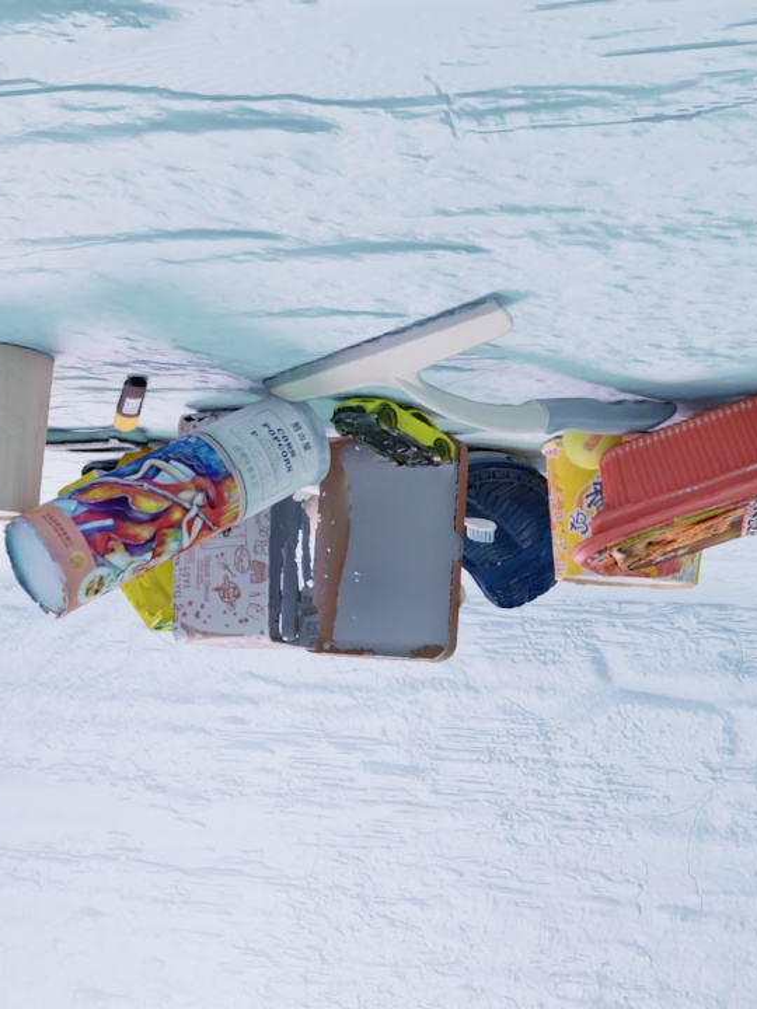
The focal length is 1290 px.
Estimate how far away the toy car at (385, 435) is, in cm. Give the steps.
Edges: (341, 401), (452, 460)
Physical size parallel to the image plane ≈ 9.0 cm
Apparent size = sqrt((452 - 341)^2 + (460 - 401)^2) = 126 px
Depth = focal length * physical size / apparent size = 1290 * 9.0 / 126 = 92.1 cm
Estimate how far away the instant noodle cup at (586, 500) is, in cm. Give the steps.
Edges: (552, 554), (702, 554)
Physical size parallel to the image plane ≈ 11.7 cm
Apparent size = 702 - 552 = 150 px
Depth = focal length * physical size / apparent size = 1290 * 11.7 / 150 = 100.6 cm
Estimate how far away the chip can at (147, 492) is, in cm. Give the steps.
Edges: (17, 578), (322, 423)
Physical size parallel to the image plane ≈ 22.0 cm
Apparent size = sqrt((322 - 17)^2 + (578 - 423)^2) = 342 px
Depth = focal length * physical size / apparent size = 1290 * 22.0 / 342 = 83.0 cm
